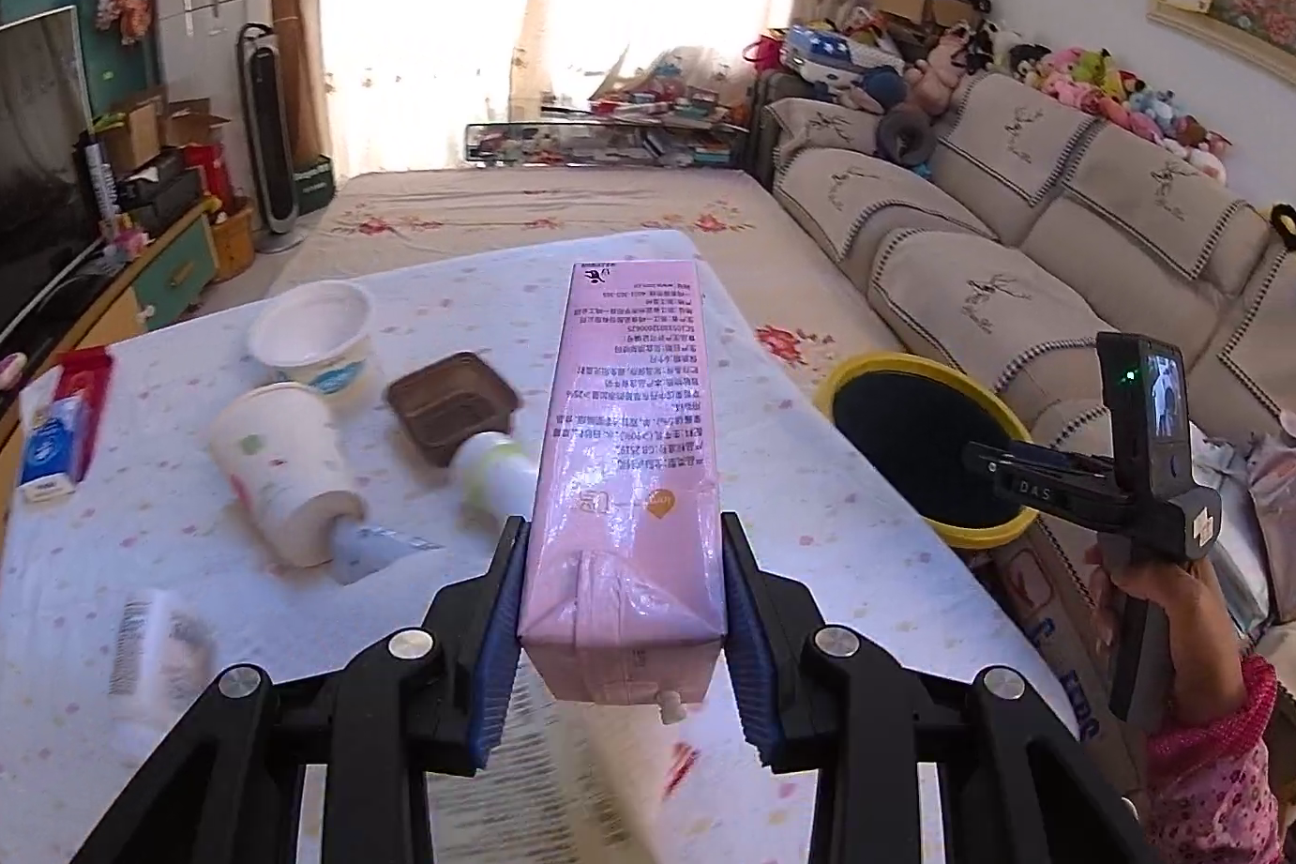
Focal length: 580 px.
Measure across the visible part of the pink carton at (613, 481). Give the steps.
True size ≈ 3.7 cm
Endpoints: (539, 472), (718, 495)
Size in pixels = sqrt((718 - 539)^2 + (495 - 472)^2) = 180 px
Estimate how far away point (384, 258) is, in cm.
163.0
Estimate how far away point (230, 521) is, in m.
0.287
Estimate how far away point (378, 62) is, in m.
2.233
